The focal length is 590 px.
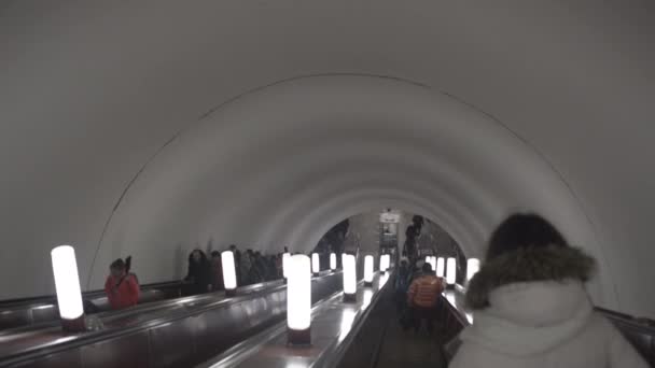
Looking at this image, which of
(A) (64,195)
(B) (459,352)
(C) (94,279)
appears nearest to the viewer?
(B) (459,352)

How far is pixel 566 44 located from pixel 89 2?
4.33 metres

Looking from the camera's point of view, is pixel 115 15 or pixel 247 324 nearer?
pixel 115 15

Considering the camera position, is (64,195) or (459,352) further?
(64,195)

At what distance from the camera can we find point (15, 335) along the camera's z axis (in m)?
5.88

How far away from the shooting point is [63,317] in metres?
6.02

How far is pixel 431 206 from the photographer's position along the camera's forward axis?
21.4 m

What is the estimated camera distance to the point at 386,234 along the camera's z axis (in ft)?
137

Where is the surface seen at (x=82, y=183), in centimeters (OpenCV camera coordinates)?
(-366, -1, 885)

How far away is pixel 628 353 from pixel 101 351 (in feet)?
15.8

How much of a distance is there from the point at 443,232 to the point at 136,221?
90.0 feet

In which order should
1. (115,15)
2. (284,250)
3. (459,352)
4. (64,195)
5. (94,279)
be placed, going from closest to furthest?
1. (459,352)
2. (115,15)
3. (64,195)
4. (94,279)
5. (284,250)

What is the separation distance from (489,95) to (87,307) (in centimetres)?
686

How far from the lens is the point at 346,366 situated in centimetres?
697

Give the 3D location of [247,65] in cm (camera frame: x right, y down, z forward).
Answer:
(-107, -159, 792)

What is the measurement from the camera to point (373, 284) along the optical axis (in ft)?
65.2

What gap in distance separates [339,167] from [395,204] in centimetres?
998

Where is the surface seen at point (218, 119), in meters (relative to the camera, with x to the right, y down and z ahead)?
(-1.85, -1.09, 10.03)

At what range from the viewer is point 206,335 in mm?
8414

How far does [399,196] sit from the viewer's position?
22750 millimetres

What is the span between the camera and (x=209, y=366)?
513 centimetres

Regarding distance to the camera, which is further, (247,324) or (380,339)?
(380,339)

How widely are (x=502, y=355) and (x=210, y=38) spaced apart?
560 cm
